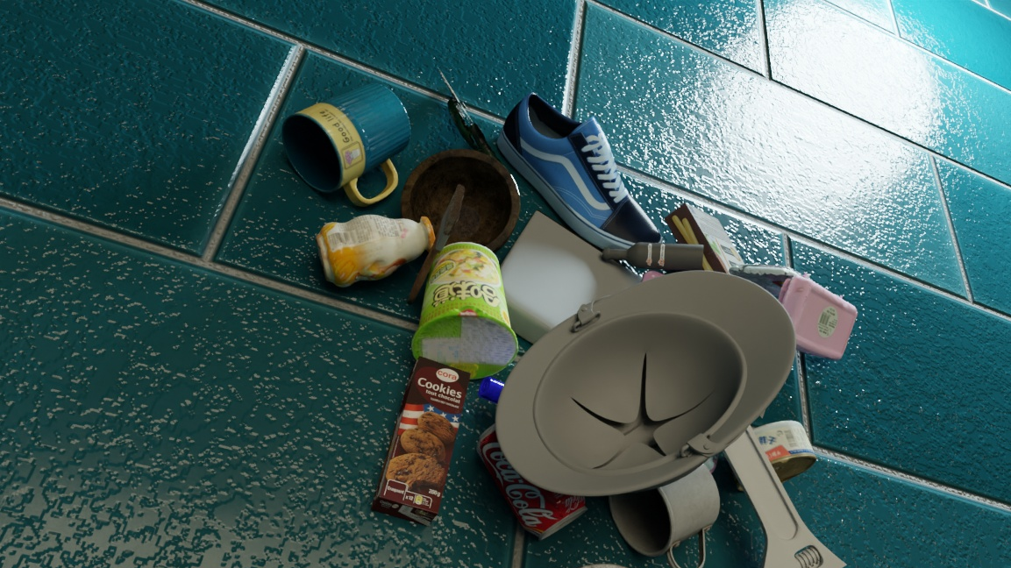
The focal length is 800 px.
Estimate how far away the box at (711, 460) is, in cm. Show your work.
Endpoints: (652, 269), (706, 463)
True span ≈ 21.3 cm
Span in pixels = √((706 - 652)² + (463 - 269)²) = 201 px
Depth = focal length · true span / span in pixels = 800 · 21.3 / 201 = 84.8 cm
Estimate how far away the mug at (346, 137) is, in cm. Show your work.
Endpoints: (281, 134), (410, 134)
True span ≈ 13.5 cm
Span in pixels = 410 - 281 = 129 px
Depth = focal length · true span / span in pixels = 800 · 13.5 / 129 = 83.7 cm
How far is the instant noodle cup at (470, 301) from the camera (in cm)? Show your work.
Endpoints: (473, 242), (473, 379)
True span ≈ 13.2 cm
Span in pixels = 379 - 242 = 137 px
Depth = focal length · true span / span in pixels = 800 · 13.2 / 137 = 77.1 cm
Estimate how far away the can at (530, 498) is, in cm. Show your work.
Endpoints: (479, 436), (580, 516)
True span ≈ 11.5 cm
Span in pixels = √((580 - 479)² + (516 - 436)²) = 129 px
Depth = focal length · true span / span in pixels = 800 · 11.5 / 129 = 71.3 cm
